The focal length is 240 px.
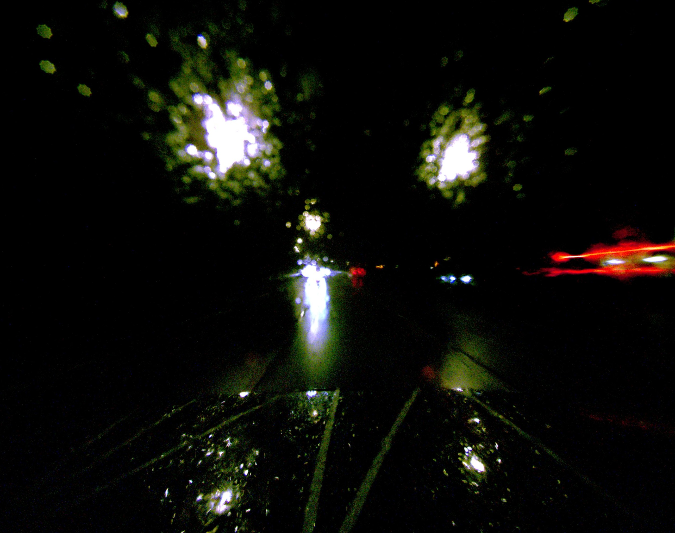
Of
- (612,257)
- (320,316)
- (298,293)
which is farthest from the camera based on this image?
(612,257)

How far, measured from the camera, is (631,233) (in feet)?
36.1

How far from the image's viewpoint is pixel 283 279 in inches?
1242

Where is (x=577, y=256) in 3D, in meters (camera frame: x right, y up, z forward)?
(21.36, 1.16, 21.19)

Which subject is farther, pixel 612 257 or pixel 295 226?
pixel 295 226

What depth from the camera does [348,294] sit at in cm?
1494

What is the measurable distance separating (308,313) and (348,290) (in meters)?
8.42

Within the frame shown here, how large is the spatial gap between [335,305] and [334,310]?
93 cm

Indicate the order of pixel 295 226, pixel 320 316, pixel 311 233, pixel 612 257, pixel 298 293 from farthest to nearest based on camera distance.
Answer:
pixel 295 226, pixel 311 233, pixel 612 257, pixel 298 293, pixel 320 316

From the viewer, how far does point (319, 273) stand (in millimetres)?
39339

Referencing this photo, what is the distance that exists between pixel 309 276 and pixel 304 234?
13069 millimetres

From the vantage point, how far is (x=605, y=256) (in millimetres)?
18838

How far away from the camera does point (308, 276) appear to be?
4342 cm

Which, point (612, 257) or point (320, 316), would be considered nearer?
point (320, 316)

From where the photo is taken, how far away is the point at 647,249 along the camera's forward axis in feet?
52.6

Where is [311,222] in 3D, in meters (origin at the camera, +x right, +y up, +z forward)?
(-4.27, 7.09, 36.34)

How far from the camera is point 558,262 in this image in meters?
23.3

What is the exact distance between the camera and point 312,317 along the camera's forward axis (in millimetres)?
8246

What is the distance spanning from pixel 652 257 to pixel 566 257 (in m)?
6.50

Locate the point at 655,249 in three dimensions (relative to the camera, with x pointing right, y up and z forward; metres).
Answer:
(20.95, 1.32, 15.67)

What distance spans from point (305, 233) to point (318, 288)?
485 inches

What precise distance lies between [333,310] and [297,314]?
1476 mm

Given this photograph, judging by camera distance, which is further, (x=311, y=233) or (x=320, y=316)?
(x=311, y=233)
